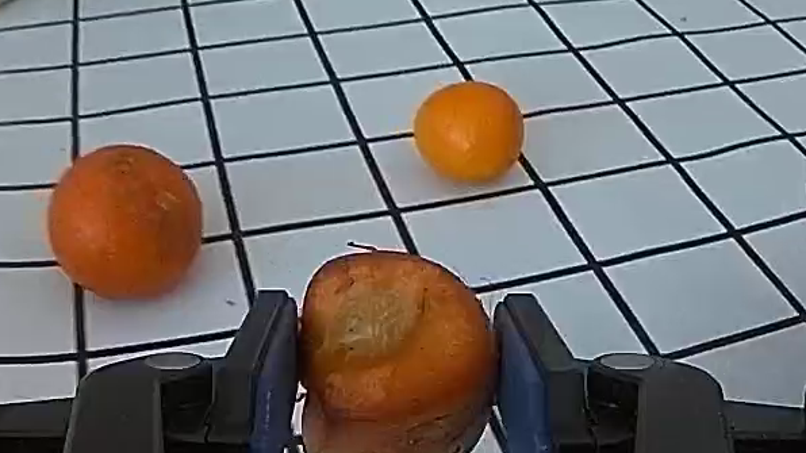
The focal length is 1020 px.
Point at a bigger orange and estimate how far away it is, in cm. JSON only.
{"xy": [125, 212], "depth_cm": 24.6}
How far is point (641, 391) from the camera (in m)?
0.096
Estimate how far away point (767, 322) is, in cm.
25.0
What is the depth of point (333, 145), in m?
0.326
